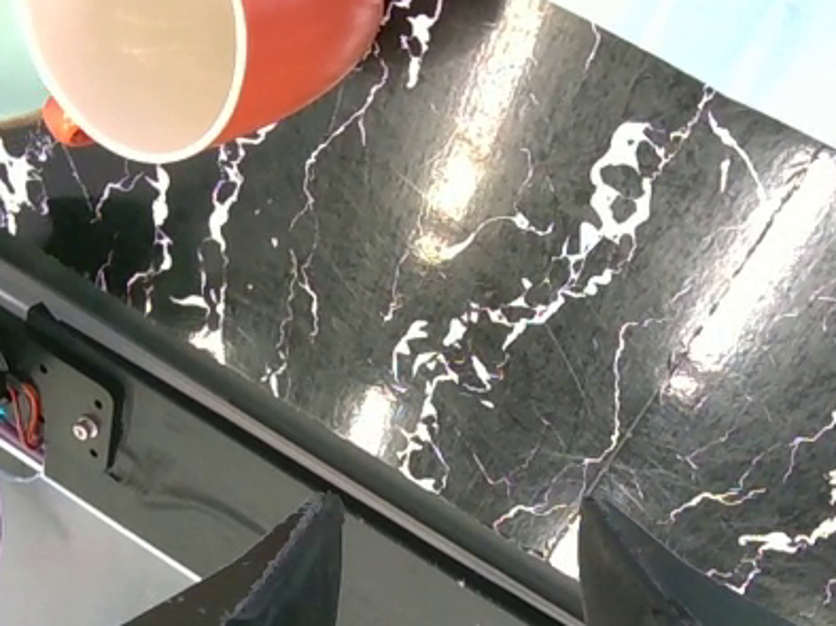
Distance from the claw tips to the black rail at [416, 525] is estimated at 0.286 m.
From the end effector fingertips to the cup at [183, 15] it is 0.208 m.
